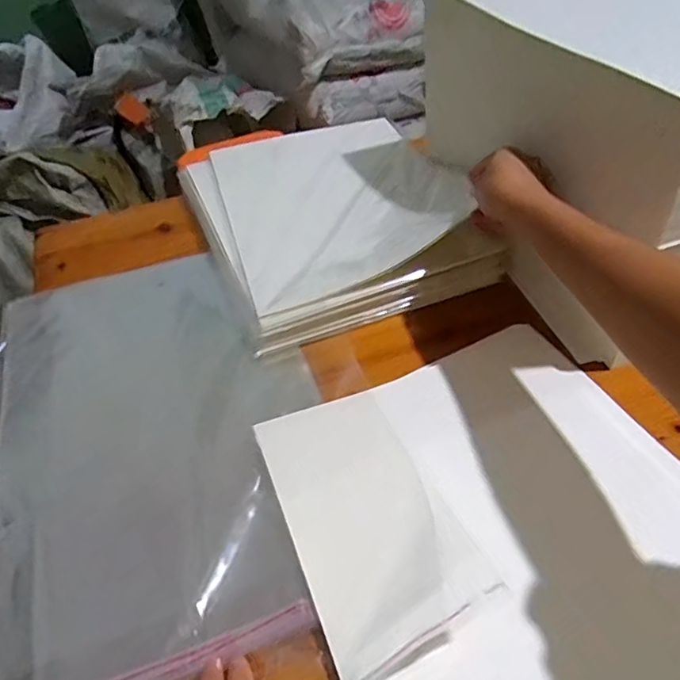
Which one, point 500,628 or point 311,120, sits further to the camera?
point 311,120

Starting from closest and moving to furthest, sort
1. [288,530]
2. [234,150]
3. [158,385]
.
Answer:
[288,530], [158,385], [234,150]

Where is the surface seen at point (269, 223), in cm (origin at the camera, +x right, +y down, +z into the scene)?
(-8.3, -13.6, 65.9)

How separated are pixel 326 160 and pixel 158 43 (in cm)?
154.6

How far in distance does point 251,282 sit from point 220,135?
1236 mm

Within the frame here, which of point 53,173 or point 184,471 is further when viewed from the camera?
point 53,173

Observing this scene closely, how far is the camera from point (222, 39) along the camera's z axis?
2.23m

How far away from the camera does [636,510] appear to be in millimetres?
399

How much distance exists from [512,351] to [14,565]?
17.45 inches

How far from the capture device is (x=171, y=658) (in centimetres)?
36.3

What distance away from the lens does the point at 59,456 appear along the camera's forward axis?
494 mm

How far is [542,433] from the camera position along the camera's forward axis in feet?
1.49

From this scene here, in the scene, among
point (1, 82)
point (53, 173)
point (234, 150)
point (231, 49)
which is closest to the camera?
point (234, 150)

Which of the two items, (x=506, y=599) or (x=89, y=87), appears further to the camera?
(x=89, y=87)

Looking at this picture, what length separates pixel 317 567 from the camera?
1.257 ft

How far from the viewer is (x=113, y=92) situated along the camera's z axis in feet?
5.84

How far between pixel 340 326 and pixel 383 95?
1427mm

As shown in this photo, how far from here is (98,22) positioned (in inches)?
79.34

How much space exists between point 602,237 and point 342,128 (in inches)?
22.15

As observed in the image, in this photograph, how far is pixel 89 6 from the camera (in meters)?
2.00

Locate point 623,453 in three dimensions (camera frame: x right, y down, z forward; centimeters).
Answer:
(21.7, 8.7, 43.1)

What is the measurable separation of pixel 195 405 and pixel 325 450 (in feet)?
0.46

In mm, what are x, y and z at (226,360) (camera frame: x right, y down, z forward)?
(-109, 19, 540)
